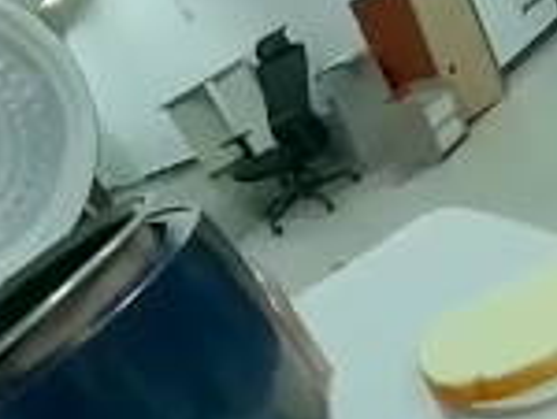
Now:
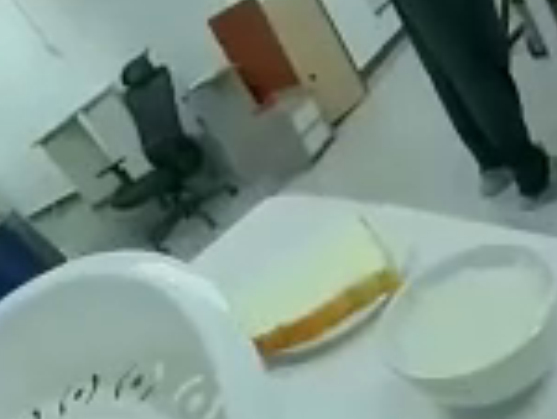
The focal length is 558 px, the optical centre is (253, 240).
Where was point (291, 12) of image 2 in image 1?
[437, 1]
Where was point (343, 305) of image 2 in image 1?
[554, 366]
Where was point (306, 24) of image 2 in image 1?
[451, 14]
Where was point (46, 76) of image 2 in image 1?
[179, 41]
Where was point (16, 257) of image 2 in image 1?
[211, 275]
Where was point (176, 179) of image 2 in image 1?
[299, 159]
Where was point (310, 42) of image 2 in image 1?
[453, 33]
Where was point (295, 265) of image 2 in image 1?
[492, 304]
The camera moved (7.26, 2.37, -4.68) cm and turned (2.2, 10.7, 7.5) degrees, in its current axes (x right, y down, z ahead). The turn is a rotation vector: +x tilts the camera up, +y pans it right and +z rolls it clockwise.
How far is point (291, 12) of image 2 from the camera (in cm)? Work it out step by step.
Match in image 1: (437, 1)
Lens distortion: too large to triangulate
Depth by eye ~ 327.0 cm
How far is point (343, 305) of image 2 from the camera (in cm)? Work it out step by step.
Match in image 1: (554, 366)
Lens distortion: too large to triangulate
Depth by eye ~ 39.3 cm
